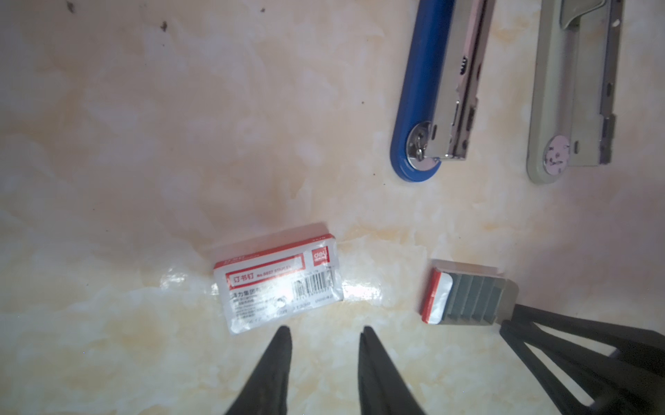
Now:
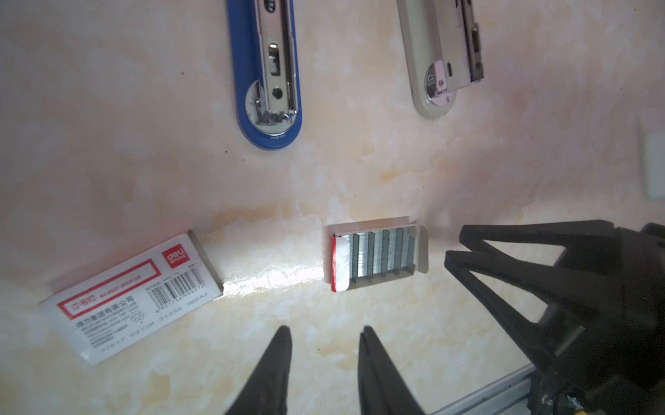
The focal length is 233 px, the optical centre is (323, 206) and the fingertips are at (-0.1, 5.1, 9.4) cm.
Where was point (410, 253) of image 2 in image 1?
[491, 304]
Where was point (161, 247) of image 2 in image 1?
[313, 245]
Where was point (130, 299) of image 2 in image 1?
[276, 284]
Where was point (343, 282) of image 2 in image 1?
[436, 316]
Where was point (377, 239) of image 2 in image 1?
[470, 282]
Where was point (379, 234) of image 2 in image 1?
[471, 278]
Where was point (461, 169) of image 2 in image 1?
[551, 235]
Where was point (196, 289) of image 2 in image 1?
[326, 289]
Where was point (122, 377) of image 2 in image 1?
[239, 352]
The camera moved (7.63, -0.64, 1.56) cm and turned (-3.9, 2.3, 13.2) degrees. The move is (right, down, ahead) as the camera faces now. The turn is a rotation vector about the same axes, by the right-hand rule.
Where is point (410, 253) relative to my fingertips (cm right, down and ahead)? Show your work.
Same point in image 1: (491, 304)
Lens distortion: small
Corrected for the turn = (491, 304) rotated by (3.9, -2.3, -13.2) degrees = (489, 246)
Shift in x = 489 - 410 = 79 px
Pixels from centre = 489 - 323 = 166 px
Depth = (focal length * move right - pixels from centre * move ahead) / shift = (233 * 7.63 - 166 * 1.56) / 79 = (1777.79 - 258.96) / 79 = 1518.83 / 79 = 19.2 cm
Right of the camera ≈ 7.1 cm
Down from the camera ≈ 3.6 cm
From the fingertips = (right, down, depth) - fingertips = (7.1, 3.6, 19.2) - (-0.1, 5.1, 9.4) = (7.2, -1.5, 9.8) cm
Between the fingers? no
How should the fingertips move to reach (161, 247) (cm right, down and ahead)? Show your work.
Same point in image 1: (313, 245)
Lens distortion: small
Corrected for the turn = (313, 245) rotated by (3.9, -2.3, -13.2) degrees = (311, 231)
Shift in x = 311 - 161 = 150 px
Pixels from centre = 311 - 323 = -12 px
Depth = (focal length * move right - pixels from centre * move ahead) / shift = (233 * 7.63 - (-12) * 1.56) / 150 = (1777.79 - (-18.72)) / 150 = 1796.51 / 150 = 12.0 cm
Right of the camera ≈ -8.3 cm
Down from the camera ≈ 1.9 cm
From the fingertips = (right, down, depth) - fingertips = (-8.3, 1.9, 12.0) - (-0.1, 5.1, 9.4) = (-8.2, -3.2, 2.6) cm
Between the fingers? no
